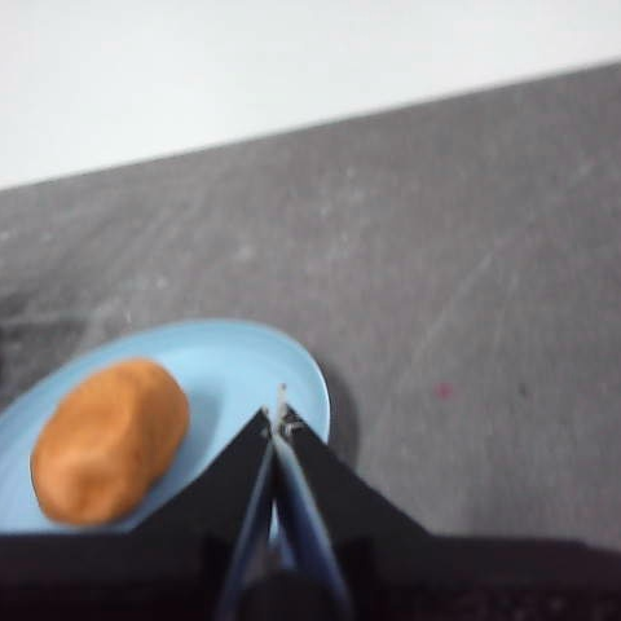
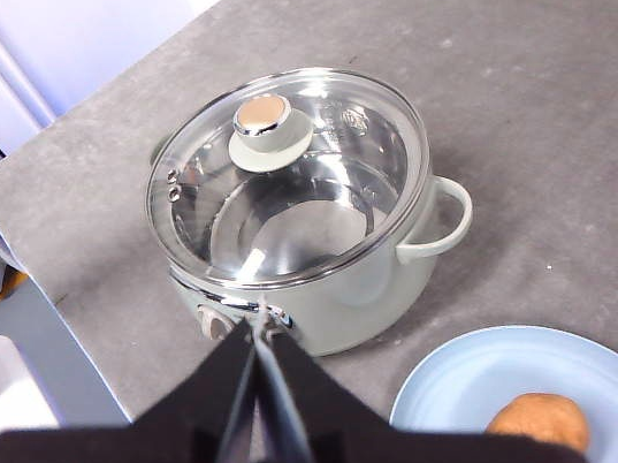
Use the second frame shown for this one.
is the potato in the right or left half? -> right
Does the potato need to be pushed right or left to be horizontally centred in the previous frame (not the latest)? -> right
